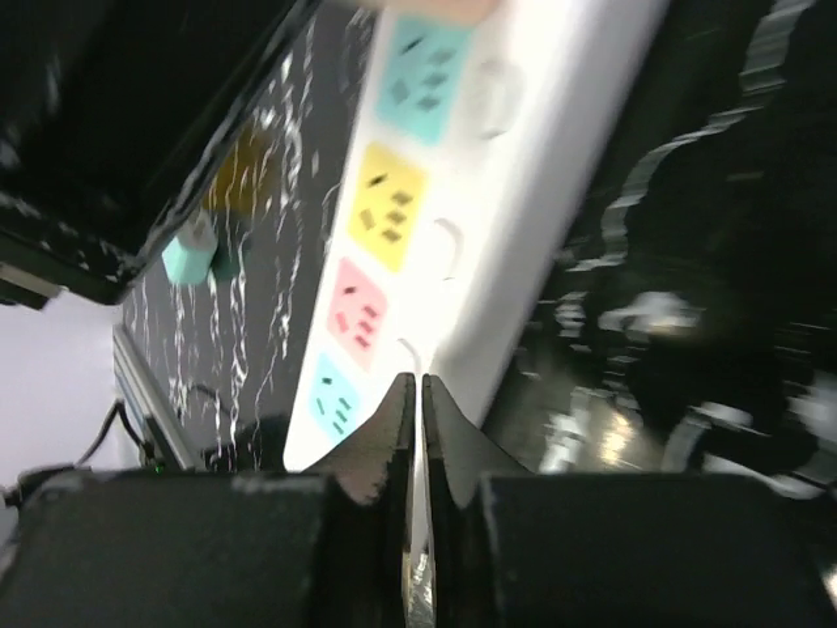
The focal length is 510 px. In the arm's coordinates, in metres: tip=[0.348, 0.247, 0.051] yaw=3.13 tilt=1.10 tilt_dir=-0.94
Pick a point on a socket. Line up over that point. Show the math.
Socket: pixel (523, 157)
Spot straight below the gripper: (478, 375)
Gap right in the picture ≈ 0.029 m
Gap up in the picture ≈ 0.061 m
Picture right, in the arm's axes = (cos(yaw), sin(yaw)) = (cos(3.13), sin(3.13)) = (-1.000, 0.012)
Picture up, in the arm's axes = (-sin(yaw), cos(yaw)) = (-0.012, -1.000)
Move = gap right × picture right + gap up × picture up = 0.029 × (-1.000, 0.012) + 0.061 × (-0.012, -1.000) = (-0.030, -0.061) m
New position = tip + move = (0.348, 0.247) + (-0.030, -0.061) = (0.318, 0.186) m
Distance to move = √((-0.030)² + (-0.061)²) = 0.068 m
Lined up before moving (within 0.02 m)? 0.068 ≥ 0.02, so no
